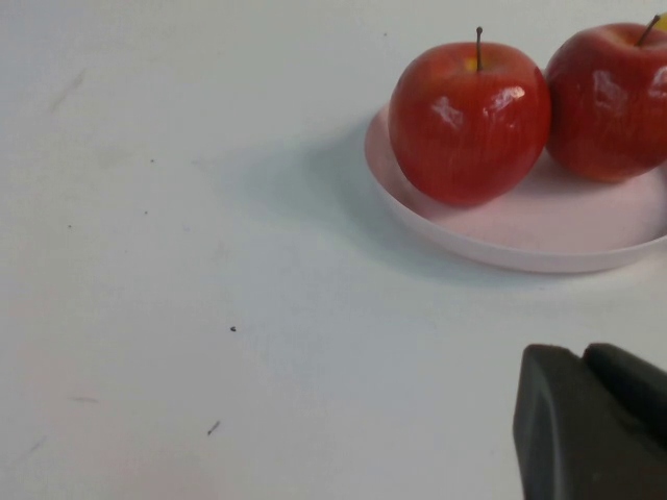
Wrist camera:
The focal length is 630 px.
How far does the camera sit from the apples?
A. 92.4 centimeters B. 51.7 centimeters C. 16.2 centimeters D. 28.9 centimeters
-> D
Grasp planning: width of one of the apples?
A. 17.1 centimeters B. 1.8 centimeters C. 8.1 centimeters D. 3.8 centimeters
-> C
